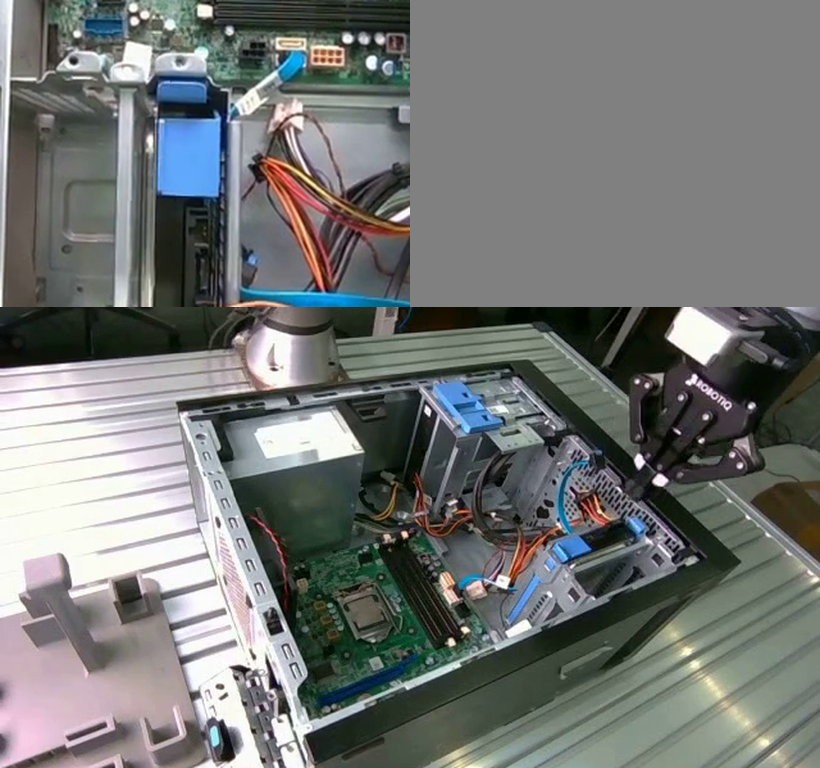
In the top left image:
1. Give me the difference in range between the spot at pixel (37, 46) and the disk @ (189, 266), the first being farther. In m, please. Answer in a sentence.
In this image, the spot at pixel (37, 46) is behind the disk @ (189, 266) by roughly 0.124 m.
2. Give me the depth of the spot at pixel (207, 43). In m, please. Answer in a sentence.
The camera sees the spot at pixel (207, 43) at a depth of 0.347 m.
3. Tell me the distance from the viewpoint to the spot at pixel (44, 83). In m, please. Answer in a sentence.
The depth of the spot at pixel (44, 83) is 0.208 m.
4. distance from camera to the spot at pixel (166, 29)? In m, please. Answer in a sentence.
The spot at pixel (166, 29) appears at a camera distance of 0.344 m.
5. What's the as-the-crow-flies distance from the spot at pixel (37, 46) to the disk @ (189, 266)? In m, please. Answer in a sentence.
The real-world distance between the spot at pixel (37, 46) and the disk @ (189, 266) is approximately 0.182 m.
